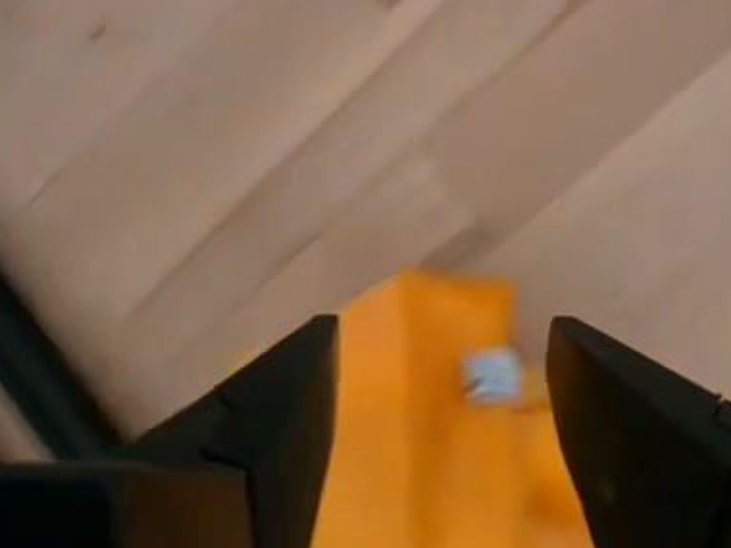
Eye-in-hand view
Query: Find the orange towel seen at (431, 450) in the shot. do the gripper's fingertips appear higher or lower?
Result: In the shot, the gripper's fingertips appear higher than the orange towel seen at (431, 450).
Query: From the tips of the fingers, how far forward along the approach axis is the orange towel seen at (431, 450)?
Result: Looks like 7.4 centimeters.
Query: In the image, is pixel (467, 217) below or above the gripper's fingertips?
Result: Pixel (467, 217) appears above the gripper's fingertips in the image.
